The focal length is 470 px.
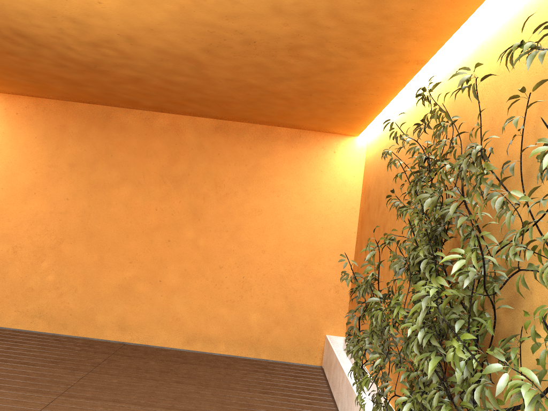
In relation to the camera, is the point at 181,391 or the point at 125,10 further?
the point at 181,391

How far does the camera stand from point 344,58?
3.57m

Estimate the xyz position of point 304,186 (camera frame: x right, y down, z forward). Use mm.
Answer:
(394, -247, 6182)

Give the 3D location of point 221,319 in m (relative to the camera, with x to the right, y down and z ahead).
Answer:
(-0.68, 1.46, 6.09)

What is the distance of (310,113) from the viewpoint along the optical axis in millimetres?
5311

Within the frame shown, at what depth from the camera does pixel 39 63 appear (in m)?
4.66

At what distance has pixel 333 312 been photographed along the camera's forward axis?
6104 millimetres

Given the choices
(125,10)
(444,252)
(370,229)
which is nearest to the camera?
(444,252)

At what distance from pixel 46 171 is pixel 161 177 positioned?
4.92ft

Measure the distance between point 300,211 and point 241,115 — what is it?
1428 mm

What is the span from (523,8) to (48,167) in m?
5.68

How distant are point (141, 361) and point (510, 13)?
4810mm

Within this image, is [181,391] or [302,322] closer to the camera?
[181,391]

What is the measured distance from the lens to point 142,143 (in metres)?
6.20

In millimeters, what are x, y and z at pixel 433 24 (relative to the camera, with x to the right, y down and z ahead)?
(961, -1087, 2856)

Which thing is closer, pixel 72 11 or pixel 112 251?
pixel 72 11

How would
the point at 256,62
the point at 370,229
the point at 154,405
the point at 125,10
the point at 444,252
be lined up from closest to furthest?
the point at 444,252, the point at 125,10, the point at 256,62, the point at 154,405, the point at 370,229

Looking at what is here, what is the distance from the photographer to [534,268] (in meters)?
1.62

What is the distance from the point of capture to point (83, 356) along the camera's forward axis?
17.2ft

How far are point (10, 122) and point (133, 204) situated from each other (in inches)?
76.2

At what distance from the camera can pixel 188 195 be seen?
6171 millimetres

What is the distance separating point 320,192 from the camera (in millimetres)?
6179

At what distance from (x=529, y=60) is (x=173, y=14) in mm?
2400
